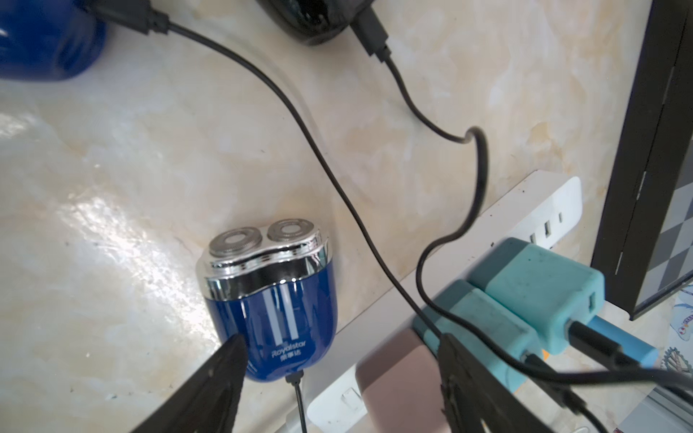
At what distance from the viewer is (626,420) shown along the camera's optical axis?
0.505 meters

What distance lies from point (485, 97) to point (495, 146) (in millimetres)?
32

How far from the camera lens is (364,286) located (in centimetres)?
15.4

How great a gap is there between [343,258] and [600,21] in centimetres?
22.6

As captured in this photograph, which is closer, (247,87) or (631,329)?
(247,87)

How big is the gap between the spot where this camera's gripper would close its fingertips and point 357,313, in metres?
0.065

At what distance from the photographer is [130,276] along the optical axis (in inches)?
4.21

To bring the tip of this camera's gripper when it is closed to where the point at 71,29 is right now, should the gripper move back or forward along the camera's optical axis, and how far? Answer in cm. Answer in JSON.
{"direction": "back", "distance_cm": 3.0}

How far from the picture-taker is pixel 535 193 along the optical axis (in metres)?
0.164

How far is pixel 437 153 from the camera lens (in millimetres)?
145

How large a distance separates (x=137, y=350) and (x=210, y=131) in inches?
4.11

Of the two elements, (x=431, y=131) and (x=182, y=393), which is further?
(x=431, y=131)

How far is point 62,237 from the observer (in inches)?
3.74

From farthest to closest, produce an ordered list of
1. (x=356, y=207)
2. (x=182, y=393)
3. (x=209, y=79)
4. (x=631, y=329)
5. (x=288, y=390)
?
(x=631, y=329)
(x=288, y=390)
(x=356, y=207)
(x=209, y=79)
(x=182, y=393)

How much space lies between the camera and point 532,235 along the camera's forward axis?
0.525 ft

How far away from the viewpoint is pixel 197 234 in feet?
0.366

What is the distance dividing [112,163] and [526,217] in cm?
21.5

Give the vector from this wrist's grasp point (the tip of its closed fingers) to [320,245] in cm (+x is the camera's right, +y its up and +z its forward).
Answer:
(-1.0, 3.7, 0.9)

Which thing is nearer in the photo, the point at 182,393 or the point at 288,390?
the point at 182,393

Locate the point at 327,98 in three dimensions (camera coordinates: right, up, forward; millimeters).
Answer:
(-8, 50, 115)

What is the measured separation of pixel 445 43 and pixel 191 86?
12.4cm

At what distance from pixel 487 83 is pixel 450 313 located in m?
0.126

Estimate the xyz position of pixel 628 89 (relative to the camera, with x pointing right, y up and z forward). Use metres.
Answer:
(0.226, 0.090, 0.192)

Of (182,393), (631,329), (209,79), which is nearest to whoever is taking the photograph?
(182,393)

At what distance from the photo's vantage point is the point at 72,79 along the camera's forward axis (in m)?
0.084

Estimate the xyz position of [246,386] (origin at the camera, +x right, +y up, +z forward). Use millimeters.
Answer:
(-57, -98, 144)

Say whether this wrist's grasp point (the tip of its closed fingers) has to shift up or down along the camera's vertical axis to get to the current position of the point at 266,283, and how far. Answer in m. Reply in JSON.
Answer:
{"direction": "up", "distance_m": 0.024}
